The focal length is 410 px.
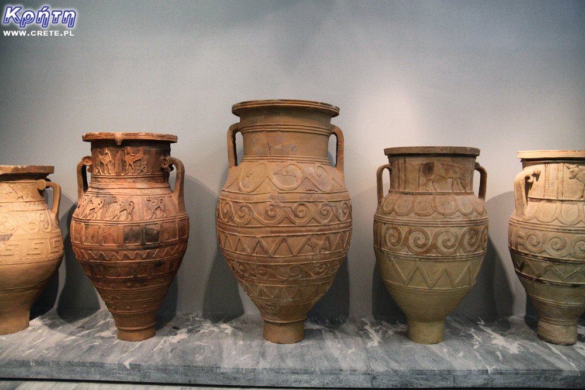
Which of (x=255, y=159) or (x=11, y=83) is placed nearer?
(x=255, y=159)

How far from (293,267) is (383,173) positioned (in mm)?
938

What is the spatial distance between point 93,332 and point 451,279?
1.95m

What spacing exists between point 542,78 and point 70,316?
324 cm

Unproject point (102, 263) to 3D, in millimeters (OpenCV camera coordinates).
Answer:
(-947, 341, 2043)

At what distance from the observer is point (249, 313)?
2.61 metres

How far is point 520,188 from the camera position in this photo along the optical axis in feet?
7.11

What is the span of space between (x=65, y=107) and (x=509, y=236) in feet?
9.09

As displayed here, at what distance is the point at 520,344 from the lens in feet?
7.07

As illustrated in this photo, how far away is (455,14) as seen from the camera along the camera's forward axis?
2480 mm

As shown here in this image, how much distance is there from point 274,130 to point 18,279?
157 centimetres

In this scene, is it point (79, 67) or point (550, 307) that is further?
point (79, 67)

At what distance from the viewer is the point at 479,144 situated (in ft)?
8.35

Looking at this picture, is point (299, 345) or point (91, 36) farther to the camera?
point (91, 36)

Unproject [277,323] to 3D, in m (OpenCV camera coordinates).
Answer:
(-0.08, 0.67, 2.14)

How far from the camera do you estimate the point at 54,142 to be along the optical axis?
2600mm

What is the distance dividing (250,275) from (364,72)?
55.3 inches

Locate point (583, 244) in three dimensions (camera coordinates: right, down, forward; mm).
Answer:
(1433, 245, 2018)

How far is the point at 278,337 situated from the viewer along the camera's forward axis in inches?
85.0

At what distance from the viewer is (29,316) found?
2.42 metres

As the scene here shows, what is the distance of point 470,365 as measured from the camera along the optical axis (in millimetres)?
1931
